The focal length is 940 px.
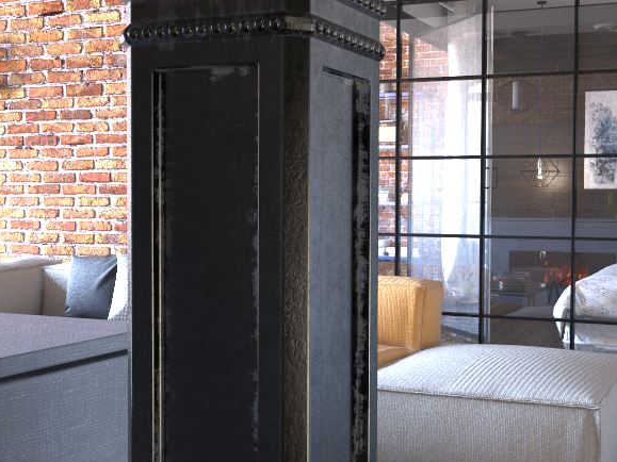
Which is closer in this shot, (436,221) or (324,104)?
(324,104)

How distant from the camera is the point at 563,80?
422cm

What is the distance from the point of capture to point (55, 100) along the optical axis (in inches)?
207

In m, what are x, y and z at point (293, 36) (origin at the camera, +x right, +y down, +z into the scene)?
(-0.01, -0.13, 0.64)

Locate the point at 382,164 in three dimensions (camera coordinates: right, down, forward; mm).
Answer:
(362, -327, 4622)

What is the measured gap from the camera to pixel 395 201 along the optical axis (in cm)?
458

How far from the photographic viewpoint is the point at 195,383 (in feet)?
2.25

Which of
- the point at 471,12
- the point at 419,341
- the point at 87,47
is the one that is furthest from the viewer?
the point at 87,47

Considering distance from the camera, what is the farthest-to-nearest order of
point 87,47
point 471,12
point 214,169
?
point 87,47
point 471,12
point 214,169

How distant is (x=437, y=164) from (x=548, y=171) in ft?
1.75

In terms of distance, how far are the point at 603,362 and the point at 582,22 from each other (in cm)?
158

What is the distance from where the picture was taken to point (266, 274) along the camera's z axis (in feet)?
2.13

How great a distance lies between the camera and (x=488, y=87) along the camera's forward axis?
172 inches

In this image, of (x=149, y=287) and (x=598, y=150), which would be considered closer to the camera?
(x=149, y=287)

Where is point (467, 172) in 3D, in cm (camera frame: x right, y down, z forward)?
(75, -27, 443)

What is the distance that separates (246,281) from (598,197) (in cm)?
375

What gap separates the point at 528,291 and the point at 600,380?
1115 millimetres

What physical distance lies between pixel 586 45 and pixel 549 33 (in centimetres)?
18

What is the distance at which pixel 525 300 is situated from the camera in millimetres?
4321

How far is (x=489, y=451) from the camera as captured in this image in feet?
9.98

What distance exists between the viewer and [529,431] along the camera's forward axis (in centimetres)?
299

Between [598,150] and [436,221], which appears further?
[436,221]

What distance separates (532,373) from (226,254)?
2.73 metres
